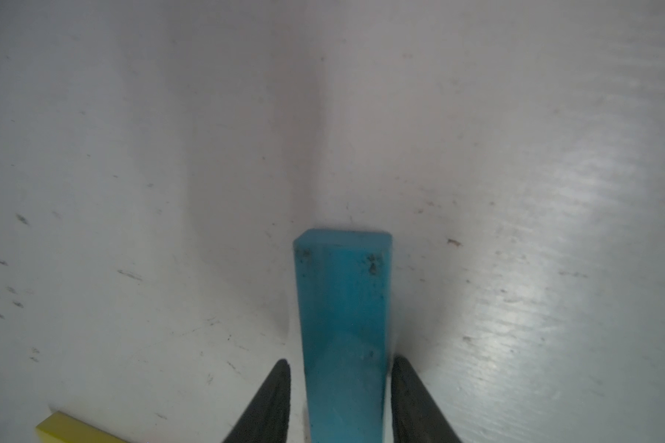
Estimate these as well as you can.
1. Estimate the distance from the fingertips to the yellow block at <60, 429>.
about 8.6 inches
2. Is the light-blue block at <343, 260> less than 1 inch away from the gripper tips or not? (Y/N)
N
